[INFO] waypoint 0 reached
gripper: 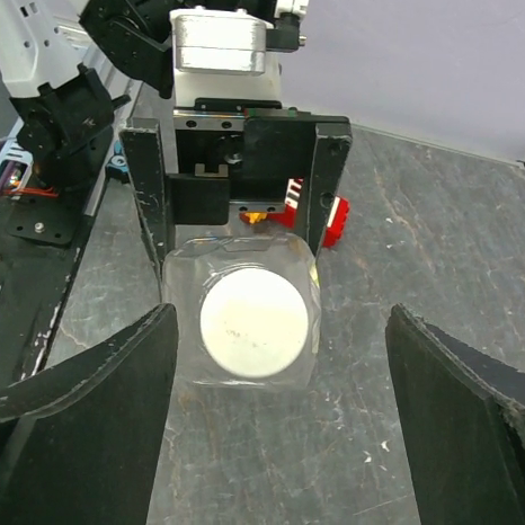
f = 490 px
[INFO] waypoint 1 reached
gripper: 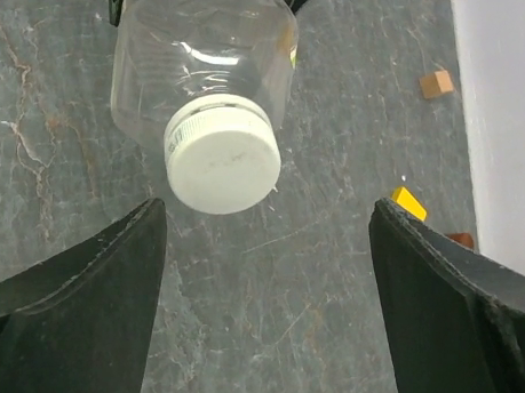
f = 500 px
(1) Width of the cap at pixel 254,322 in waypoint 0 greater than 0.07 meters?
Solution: No.
